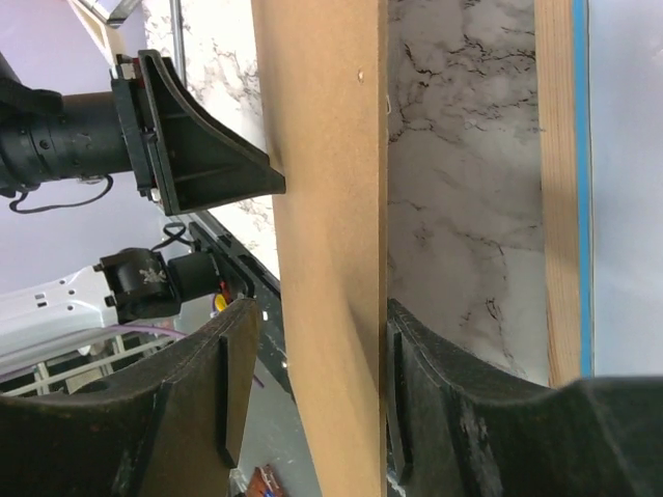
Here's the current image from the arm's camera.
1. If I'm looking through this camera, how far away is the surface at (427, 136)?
23.5 centimeters
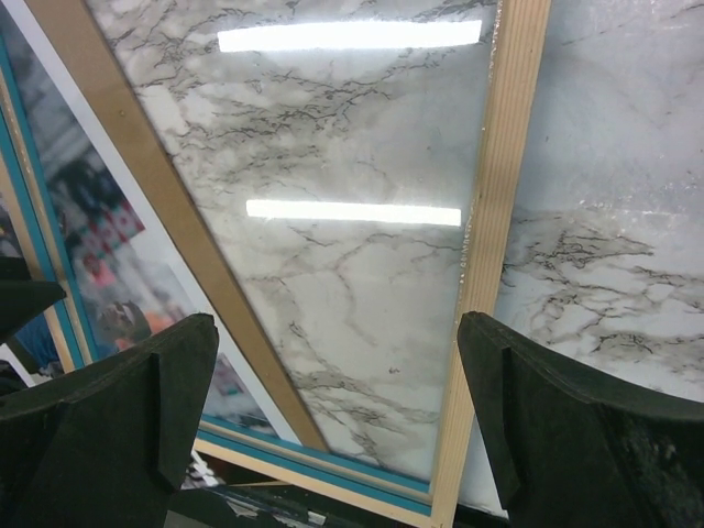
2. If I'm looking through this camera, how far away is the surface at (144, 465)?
9.7 centimeters
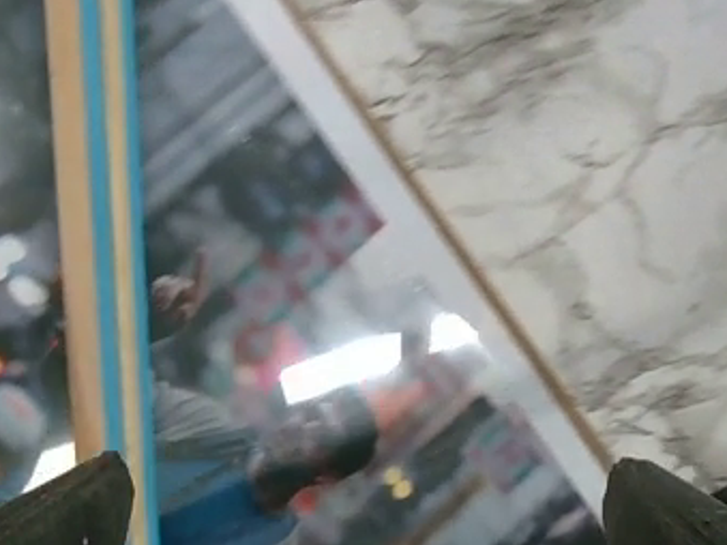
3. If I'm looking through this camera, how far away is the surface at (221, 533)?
34.4 centimeters
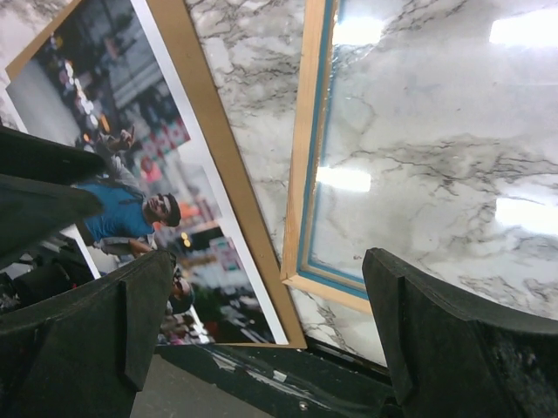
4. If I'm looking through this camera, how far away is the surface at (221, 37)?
28.3 centimeters
